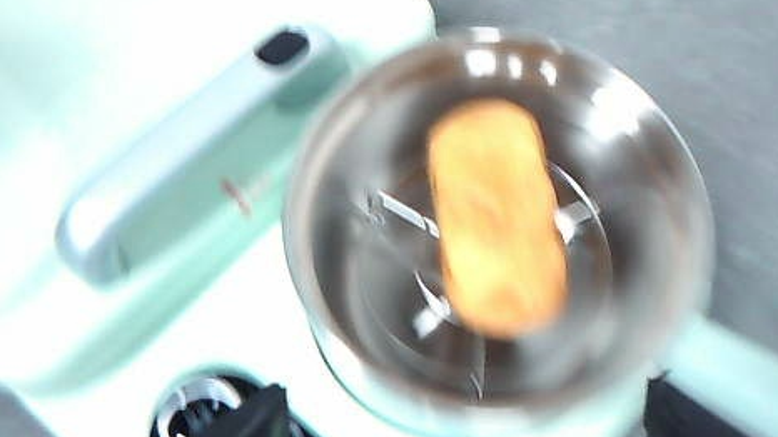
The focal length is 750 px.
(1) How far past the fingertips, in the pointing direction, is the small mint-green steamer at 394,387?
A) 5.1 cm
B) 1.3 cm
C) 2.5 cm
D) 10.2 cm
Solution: D
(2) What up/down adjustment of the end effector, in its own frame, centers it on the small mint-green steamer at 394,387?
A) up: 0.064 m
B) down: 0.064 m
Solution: B
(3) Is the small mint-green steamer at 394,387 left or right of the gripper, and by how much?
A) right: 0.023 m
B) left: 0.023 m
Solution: B
